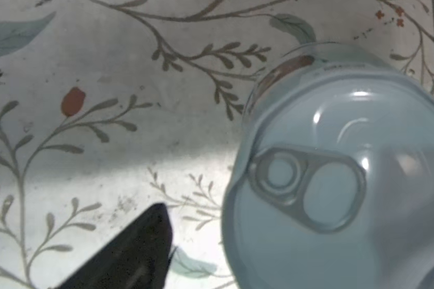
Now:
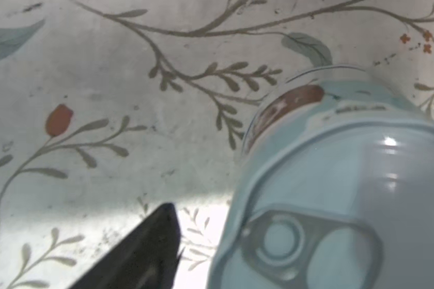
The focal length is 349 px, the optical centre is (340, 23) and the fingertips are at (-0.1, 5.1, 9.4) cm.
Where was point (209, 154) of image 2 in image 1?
[209, 126]
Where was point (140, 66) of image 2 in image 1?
[144, 50]
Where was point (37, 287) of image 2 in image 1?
[62, 251]
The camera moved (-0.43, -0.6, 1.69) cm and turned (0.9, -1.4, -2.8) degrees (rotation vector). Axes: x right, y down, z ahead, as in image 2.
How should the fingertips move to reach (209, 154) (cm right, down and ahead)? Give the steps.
Match in image 1: (209, 126)
Lens distortion: small
With the camera's turn undone = (209, 126) rotated by (-0.9, 1.4, 2.8) degrees = (213, 125)
Shift in y = 125 − 154 = -29 px
Pixels from centre = 125 − 23 = 102 px
Depth = (focal length × move down − pixels from centre × move ahead) ÷ shift = (349 × (-0.6) − 102 × 1.69) ÷ (-29) = (-209.4 − 172.38) ÷ (-29) = -381.78 ÷ (-29) = 13.2 cm
Right of the camera ≈ -5.0 cm
Down from the camera ≈ 4.6 cm
From the fingertips = (right, down, depth) − fingertips = (-5.0, 4.6, 13.2) − (-0.1, 5.1, 9.4) = (-4.9, -0.5, 3.8) cm
Between the fingers? no
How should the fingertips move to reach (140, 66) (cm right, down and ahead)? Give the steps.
Match in image 1: (144, 50)
Lens distortion: small
With the camera's turn undone = (144, 50) rotated by (-0.9, 1.4, 2.8) degrees = (154, 46)
Shift in y = 46 − 66 = -20 px
Pixels from centre = 46 − 23 = 23 px
Depth = (focal length × move down − pixels from centre × move ahead) ÷ shift = (349 × (-0.6) − 23 × 1.69) ÷ (-20) = (-209.4 − 38.87) ÷ (-20) = -248.27 ÷ (-20) = 12.4 cm
Right of the camera = (x − centre x) × depth ÷ focal length = (140 − 340) × 12.4 ÷ 349 = -7.1 cm
Down from the camera = (y − centre y) × depth ÷ focal length = (66 − 23) × 12.4 ÷ 349 = 1.5 cm
From the fingertips = (right, down, depth) − fingertips = (-7.1, 1.5, 12.4) − (-0.1, 5.1, 9.4) = (-7.0, -3.6, 3.0) cm
Between the fingers? no
